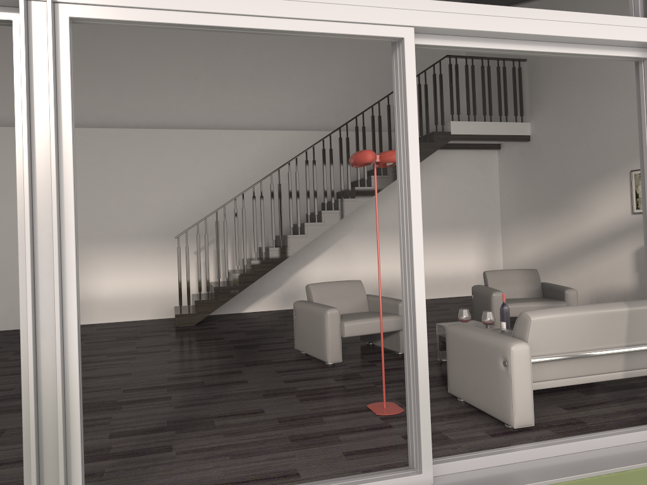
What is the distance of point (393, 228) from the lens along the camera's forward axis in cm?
990

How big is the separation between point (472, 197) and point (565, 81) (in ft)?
8.52

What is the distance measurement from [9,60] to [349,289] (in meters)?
7.19

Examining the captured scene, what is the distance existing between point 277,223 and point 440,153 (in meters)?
3.28

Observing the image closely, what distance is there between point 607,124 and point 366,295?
4516 millimetres

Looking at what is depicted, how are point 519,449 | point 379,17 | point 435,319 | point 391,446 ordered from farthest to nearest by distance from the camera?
point 435,319
point 391,446
point 519,449
point 379,17

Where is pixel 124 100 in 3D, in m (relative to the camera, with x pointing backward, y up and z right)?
(-9.72, 2.10, -3.45)

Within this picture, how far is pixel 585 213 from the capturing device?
8350 millimetres

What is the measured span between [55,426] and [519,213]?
897 centimetres

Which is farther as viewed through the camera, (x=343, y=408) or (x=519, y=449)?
(x=343, y=408)

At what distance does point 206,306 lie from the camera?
8025mm

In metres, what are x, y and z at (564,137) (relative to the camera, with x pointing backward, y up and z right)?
(-8.74, 1.29, 3.76)

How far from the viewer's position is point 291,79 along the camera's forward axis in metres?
10.5

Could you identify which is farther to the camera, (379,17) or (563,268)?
(563,268)

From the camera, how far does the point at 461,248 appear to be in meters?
10.2

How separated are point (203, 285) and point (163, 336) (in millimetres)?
1905

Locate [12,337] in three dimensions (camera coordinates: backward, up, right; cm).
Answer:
(-754, -157, -418)

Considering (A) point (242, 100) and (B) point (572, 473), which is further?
(A) point (242, 100)

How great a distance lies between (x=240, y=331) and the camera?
735cm

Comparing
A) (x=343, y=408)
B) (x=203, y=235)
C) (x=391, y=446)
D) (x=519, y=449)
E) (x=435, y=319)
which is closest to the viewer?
(x=519, y=449)

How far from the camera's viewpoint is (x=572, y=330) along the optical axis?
350 centimetres

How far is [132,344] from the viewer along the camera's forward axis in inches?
264

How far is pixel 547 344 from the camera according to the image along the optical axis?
3473 mm
